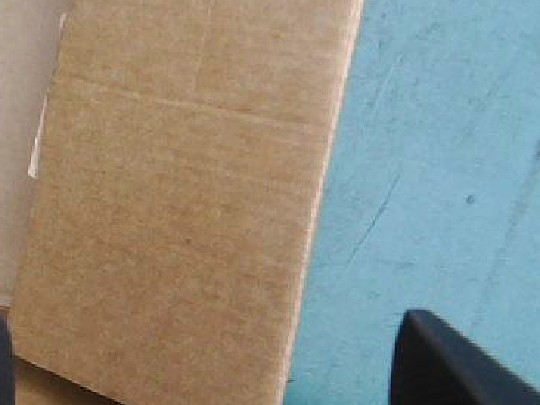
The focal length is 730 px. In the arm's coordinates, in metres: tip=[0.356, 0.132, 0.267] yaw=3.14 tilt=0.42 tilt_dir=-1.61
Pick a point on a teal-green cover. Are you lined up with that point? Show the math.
Teal-green cover: at (502, 73)
Going straight down, the gripper lands at: (183, 273)
Error right in the picture ≈ 0.134 m
Error up in the picture ≈ 0.087 m
Picture right, in the arm's axes = (cos(yaw), sin(yaw)) = (cos(3.14), sin(3.14)) = (-1.000, 0.002)
Picture up, in the arm's axes = (-sin(yaw), cos(yaw)) = (-0.002, -1.000)
Move = error right × picture right + error up × picture up = 0.134 × (-1.000, 0.002) + 0.087 × (-0.002, -1.000) = (-0.134, -0.087) m
Goal = tip + move = (0.356, 0.132) + (-0.134, -0.087) = (0.222, 0.045) m
Length of the move = √((-0.134)² + (-0.087)²) = 0.160 m
Lined up (within 0.02 m)? 0.160 ≥ 0.02, so no
